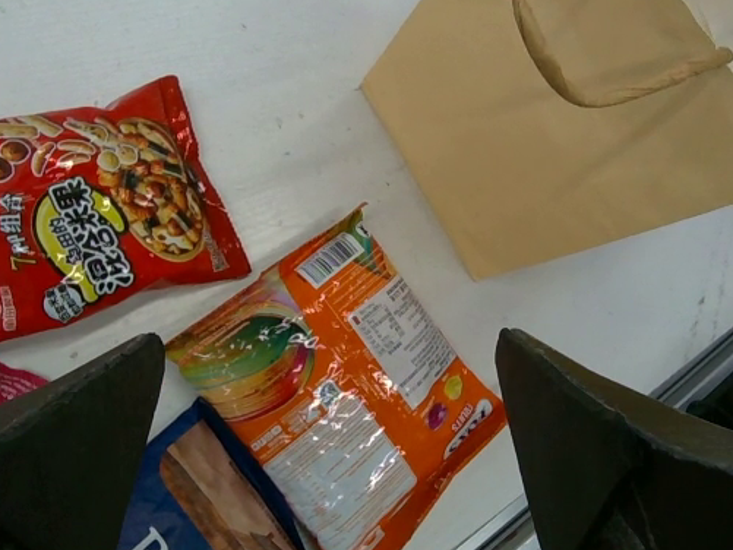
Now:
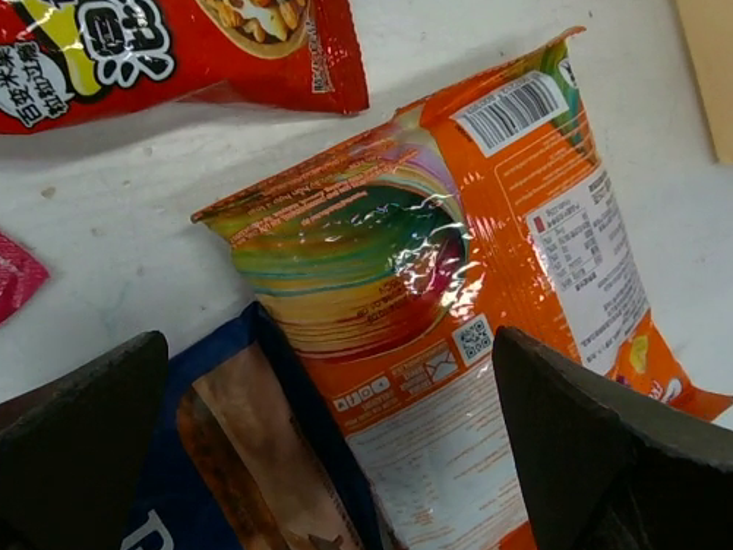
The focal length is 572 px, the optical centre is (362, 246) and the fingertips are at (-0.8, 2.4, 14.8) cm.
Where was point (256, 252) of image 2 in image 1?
[193, 366]
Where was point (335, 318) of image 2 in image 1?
[242, 395]
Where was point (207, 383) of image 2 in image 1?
[176, 448]
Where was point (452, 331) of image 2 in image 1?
[313, 390]
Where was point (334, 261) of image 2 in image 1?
[236, 363]
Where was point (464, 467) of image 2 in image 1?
[339, 473]
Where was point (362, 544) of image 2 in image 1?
[288, 538]
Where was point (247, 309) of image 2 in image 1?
[195, 402]
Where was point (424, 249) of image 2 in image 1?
[287, 347]
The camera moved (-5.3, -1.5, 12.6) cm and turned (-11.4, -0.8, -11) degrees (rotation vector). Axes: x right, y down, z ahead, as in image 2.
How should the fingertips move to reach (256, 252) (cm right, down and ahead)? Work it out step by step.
In image 1: (193, 366)
Lens distortion: small
With the camera's turn undone = (193, 366) rotated by (11.4, 0.8, 11) degrees = (196, 218)
Shift in x = 196 - 256 = -60 px
Pixels from centre = 196 - 362 = -166 px
Depth = (focal length * move right - pixels from centre * move ahead) / shift = (572 * (-5.3) - (-166) * 12.6) / (-60) = (-3031.6 - (-2091.6)) / (-60) = -940 / (-60) = 15.7 cm
Right of the camera = (x - centre x) * depth / focal length = (256 - 362) * 15.7 / 572 = -2.9 cm
Down from the camera = (y - centre y) * depth / focal length = (252 - 246) * 15.7 / 572 = 0.2 cm
From the fingertips = (right, down, depth) - fingertips = (-2.9, 0.2, 15.7) - (-0.8, 2.4, 14.8) = (-2.1, -2.2, 0.9) cm
Is that point where the fingertips would close? no
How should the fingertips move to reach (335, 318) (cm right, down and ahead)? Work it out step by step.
In image 1: (242, 395)
Lens distortion: small
With the camera's turn undone = (242, 395) rotated by (11.4, 0.8, 11) degrees = (239, 255)
Shift in x = 239 - 335 = -96 px
Pixels from centre = 239 - 362 = -123 px
Depth = (focal length * move right - pixels from centre * move ahead) / shift = (572 * (-5.3) - (-123) * 12.6) / (-96) = (-3031.6 - (-1549.8)) / (-96) = -1481.8 / (-96) = 15.4 cm
Right of the camera = (x - centre x) * depth / focal length = (335 - 362) * 15.4 / 572 = -0.7 cm
Down from the camera = (y - centre y) * depth / focal length = (318 - 246) * 15.4 / 572 = 1.9 cm
From the fingertips = (right, down, depth) - fingertips = (-0.7, 1.9, 15.4) - (-0.8, 2.4, 14.8) = (0.1, -0.5, 0.6) cm
Is that point where the fingertips would close? maybe
